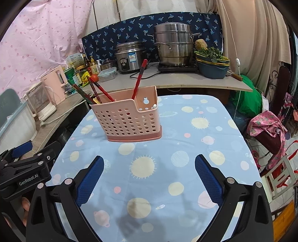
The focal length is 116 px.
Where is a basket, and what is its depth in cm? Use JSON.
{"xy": [128, 121], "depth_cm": 30.7}
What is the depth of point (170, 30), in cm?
52.7
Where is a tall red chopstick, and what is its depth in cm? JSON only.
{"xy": [138, 80], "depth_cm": 26.8}
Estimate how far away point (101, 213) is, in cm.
19.4
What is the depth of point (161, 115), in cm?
43.4
